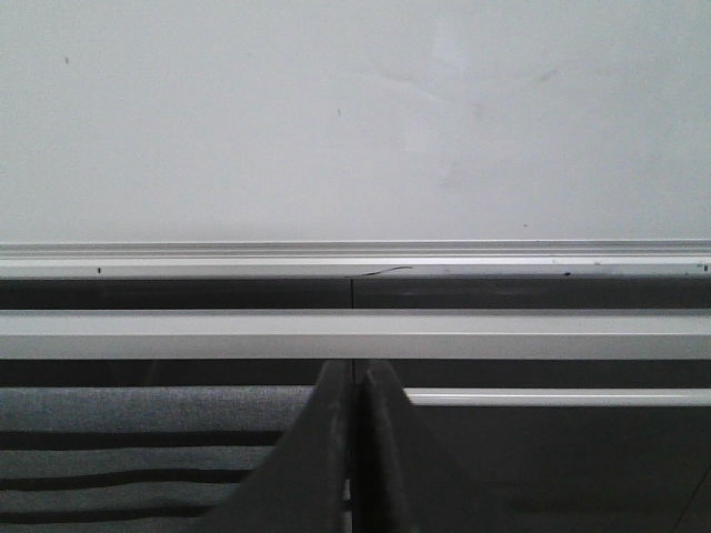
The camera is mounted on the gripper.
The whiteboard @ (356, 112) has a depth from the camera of 22.6 centimeters.
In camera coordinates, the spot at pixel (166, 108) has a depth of 23.0 centimeters.
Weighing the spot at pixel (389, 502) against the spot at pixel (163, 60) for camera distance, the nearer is the spot at pixel (389, 502).
